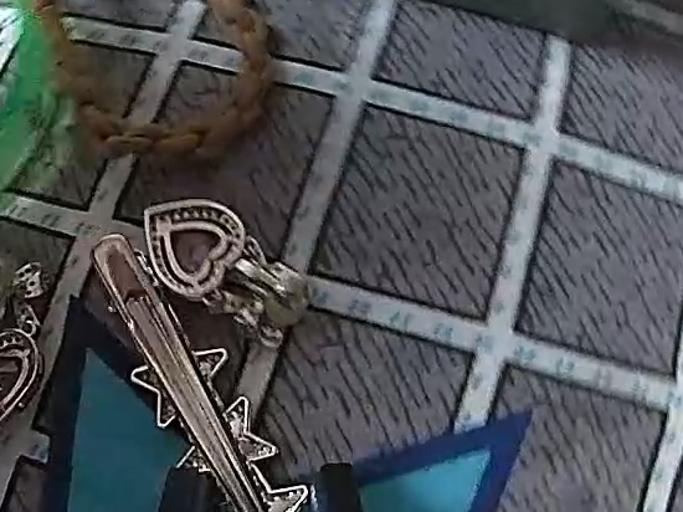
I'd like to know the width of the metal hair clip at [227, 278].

0.016 meters

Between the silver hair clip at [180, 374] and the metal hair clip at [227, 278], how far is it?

0.020 meters

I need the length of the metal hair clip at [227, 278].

0.035 meters

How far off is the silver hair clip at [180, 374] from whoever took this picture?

0.134 meters

